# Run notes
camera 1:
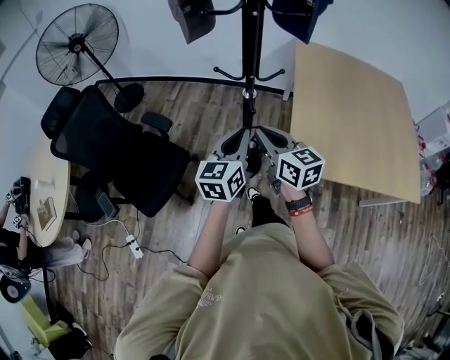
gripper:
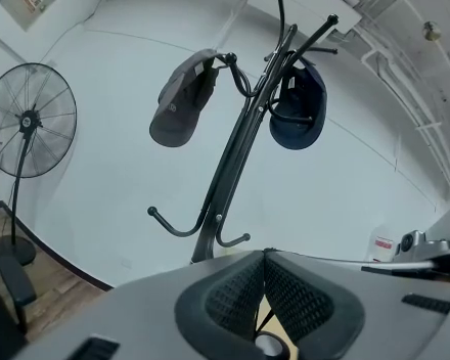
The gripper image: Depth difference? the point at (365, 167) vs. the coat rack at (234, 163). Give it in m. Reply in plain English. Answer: The additional distance from the camera to the point at (365, 167), beyond the coat rack at (234, 163), is 0.978 m.
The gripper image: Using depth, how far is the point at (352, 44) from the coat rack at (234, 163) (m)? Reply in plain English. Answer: distance from the point at (352, 44) to the coat rack at (234, 163) is roughly 2.331 m
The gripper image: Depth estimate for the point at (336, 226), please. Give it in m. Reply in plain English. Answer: The distance from the camera to the point at (336, 226) is 1.246 m.
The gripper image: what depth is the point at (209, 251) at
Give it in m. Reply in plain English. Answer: The camera is separated from the point at (209, 251) by 0.307 m.
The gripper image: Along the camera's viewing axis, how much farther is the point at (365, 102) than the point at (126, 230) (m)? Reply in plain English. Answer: The depth gap between the point at (126, 230) and the farther point at (365, 102) is 0.190 m.
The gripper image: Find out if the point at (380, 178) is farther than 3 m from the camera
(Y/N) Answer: N
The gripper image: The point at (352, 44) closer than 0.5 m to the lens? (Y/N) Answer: N
